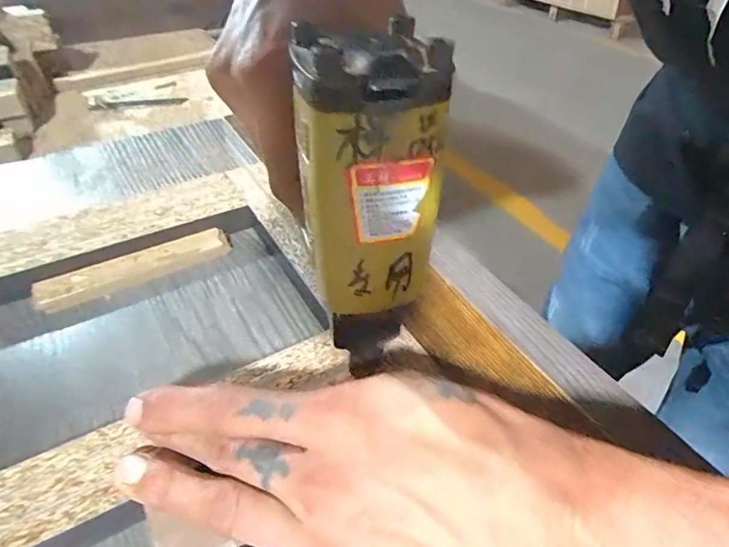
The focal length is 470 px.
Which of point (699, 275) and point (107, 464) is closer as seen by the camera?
point (107, 464)

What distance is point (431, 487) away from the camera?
0.473 ft

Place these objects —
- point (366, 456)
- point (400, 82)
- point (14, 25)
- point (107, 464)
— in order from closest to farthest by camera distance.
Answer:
point (400, 82) < point (366, 456) < point (107, 464) < point (14, 25)

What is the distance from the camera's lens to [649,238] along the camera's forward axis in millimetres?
454

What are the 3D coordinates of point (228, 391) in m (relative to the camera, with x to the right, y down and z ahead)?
(-0.052, 0.045, 0.181)

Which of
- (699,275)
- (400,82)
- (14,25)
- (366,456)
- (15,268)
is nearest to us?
(400,82)

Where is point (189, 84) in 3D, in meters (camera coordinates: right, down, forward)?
(-0.218, -0.236, 0.592)

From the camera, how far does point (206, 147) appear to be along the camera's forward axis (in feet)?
1.435

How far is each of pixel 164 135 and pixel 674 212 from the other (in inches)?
18.88

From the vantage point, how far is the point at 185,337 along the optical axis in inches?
10.62

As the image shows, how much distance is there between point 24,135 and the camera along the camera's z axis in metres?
0.466

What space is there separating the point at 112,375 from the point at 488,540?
0.204 m

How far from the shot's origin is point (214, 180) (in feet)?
1.145

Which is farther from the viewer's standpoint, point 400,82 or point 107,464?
point 107,464

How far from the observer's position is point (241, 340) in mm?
269

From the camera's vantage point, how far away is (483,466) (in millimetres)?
145

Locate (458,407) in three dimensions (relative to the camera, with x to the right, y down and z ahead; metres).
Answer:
(0.031, 0.045, 0.159)

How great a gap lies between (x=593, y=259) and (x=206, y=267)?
40.6 cm

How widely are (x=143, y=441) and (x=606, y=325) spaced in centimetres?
49.7

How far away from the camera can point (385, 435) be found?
0.498 ft

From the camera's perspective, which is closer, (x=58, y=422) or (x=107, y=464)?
(x=107, y=464)

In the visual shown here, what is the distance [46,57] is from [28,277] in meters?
0.442

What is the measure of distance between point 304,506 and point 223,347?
0.428 ft
